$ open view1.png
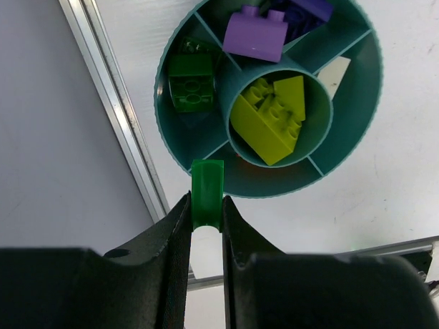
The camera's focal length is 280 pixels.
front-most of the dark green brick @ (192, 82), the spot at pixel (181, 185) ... The dark green brick @ (192, 82).
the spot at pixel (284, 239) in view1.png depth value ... 388 mm.
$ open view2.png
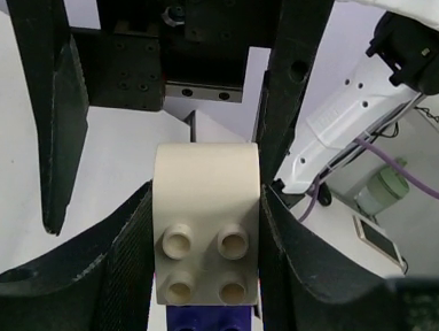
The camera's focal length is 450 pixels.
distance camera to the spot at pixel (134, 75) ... 220 mm.
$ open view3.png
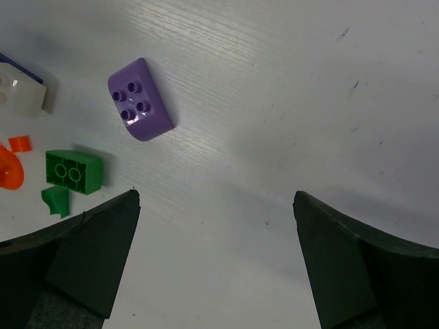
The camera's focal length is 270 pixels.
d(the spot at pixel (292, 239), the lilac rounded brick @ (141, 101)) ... 165 mm.
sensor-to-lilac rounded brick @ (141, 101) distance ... 208 mm.
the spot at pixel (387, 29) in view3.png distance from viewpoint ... 172 mm.
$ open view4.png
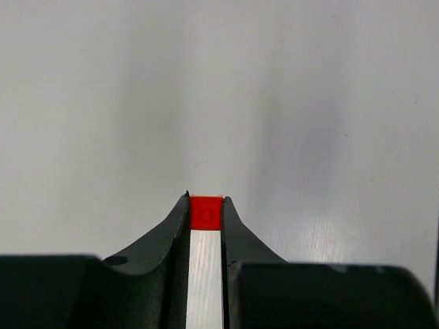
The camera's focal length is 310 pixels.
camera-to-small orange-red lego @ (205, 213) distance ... 155 mm.
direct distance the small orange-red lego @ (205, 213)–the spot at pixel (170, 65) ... 280 mm.
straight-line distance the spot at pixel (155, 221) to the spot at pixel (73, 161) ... 130 mm.
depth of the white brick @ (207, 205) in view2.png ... 133 mm.
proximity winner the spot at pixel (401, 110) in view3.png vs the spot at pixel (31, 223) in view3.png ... The spot at pixel (401, 110) in view3.png.
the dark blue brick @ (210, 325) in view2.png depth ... 149 mm.
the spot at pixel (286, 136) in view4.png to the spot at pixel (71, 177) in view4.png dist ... 270 mm.
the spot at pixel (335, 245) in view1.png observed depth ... 403 mm.
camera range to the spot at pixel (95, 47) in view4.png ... 396 mm.
